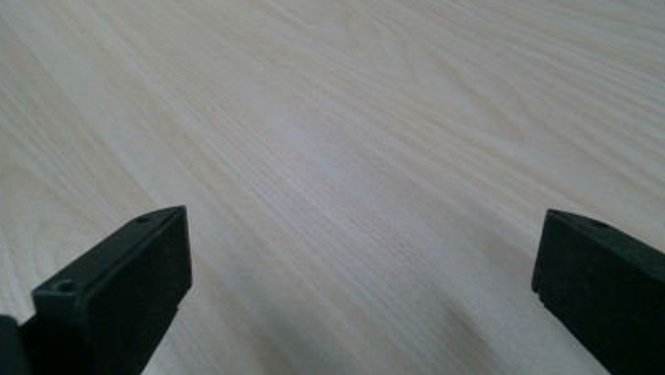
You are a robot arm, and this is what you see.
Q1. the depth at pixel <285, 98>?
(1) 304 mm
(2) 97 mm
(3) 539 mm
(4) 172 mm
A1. (4) 172 mm

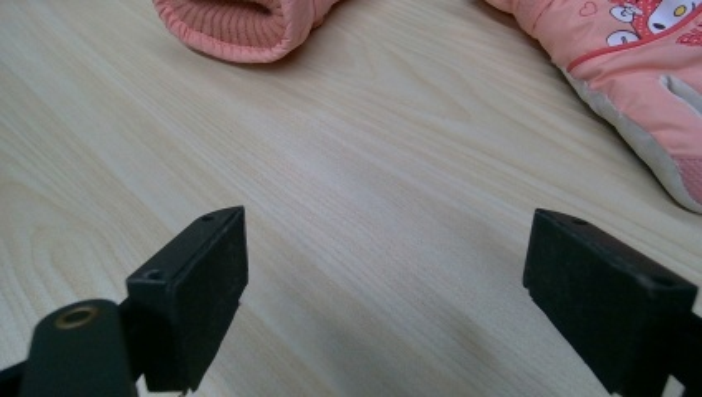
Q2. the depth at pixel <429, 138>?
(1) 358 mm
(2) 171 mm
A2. (2) 171 mm

